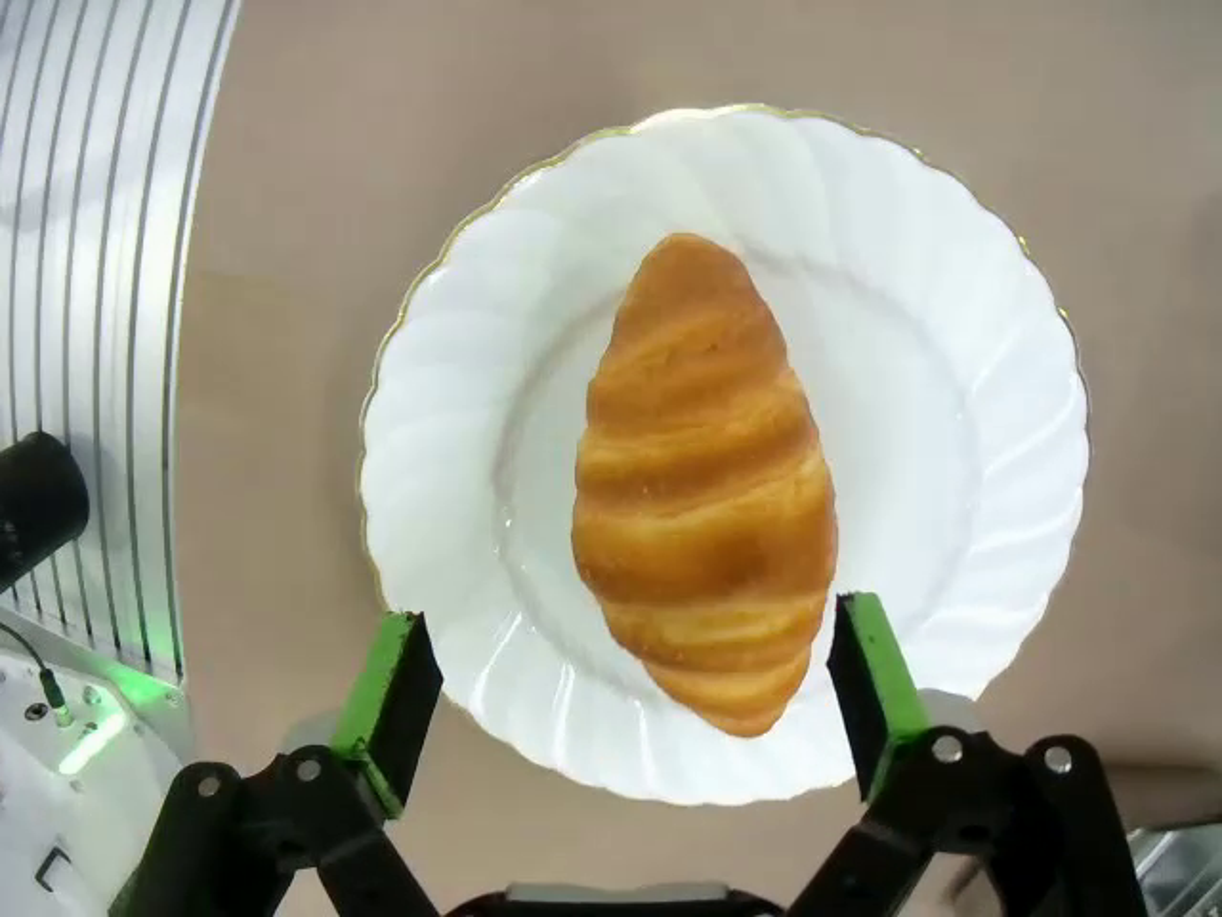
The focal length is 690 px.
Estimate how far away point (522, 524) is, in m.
0.199
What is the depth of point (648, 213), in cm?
16.4
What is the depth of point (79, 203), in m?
0.302
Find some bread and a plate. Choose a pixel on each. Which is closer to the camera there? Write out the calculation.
Bread: pixel (703, 478), depth ≈ 15.4 cm
Plate: pixel (917, 383), depth ≈ 18.0 cm
Compare the depths: 15.4 < 18.0
Closer: bread
